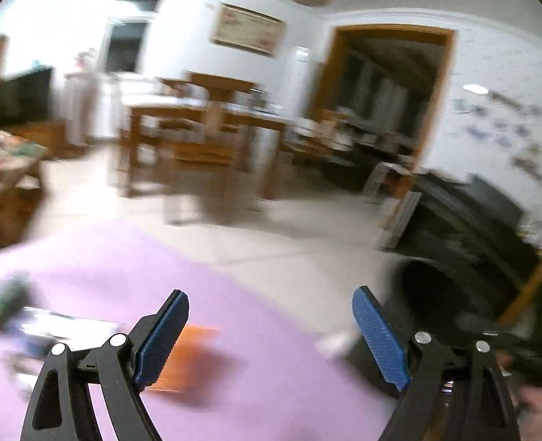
How far away from the viewer does the flat orange packet at column 188, row 359 sit? Report lengths in m.
=> Depth: 0.17 metres.
How far away from the viewer does the surface at column 381, row 102 sit? Report lengths in m.
=> Depth: 4.39 metres.
How far away from the viewer does the surface at column 244, row 176 sit? Report lengths in m.
=> Depth: 2.72 metres.
How far away from the viewer does the bin at column 439, row 290 sit? Report lengths in m.
=> Depth: 0.42 metres.
How far away from the viewer does the surface at column 153, row 62 sit? Report lengths in m.
=> Depth: 2.43 metres.
